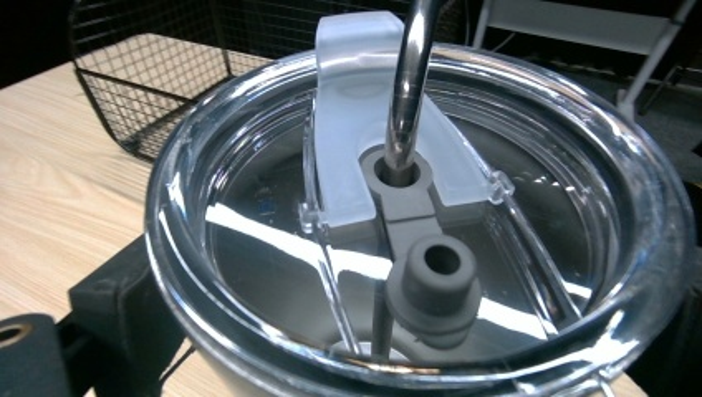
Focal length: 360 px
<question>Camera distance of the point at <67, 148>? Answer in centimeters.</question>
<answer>Depth: 46.4 cm.</answer>
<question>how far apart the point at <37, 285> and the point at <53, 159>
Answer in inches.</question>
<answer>That's roughly 8.0 in.</answer>
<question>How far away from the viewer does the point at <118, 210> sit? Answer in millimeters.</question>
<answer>I'd estimate 380 mm.</answer>
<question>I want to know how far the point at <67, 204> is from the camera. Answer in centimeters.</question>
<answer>I'd say 39.0 cm.</answer>
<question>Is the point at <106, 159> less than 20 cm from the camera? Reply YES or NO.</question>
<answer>NO.</answer>
